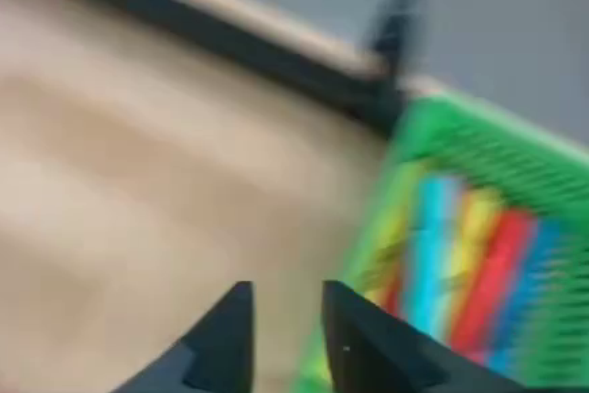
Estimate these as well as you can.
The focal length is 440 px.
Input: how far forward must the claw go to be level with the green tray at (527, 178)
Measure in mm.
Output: 107 millimeters
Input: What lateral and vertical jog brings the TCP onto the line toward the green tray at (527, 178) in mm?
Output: 119 millimeters to the right / 5 millimeters up
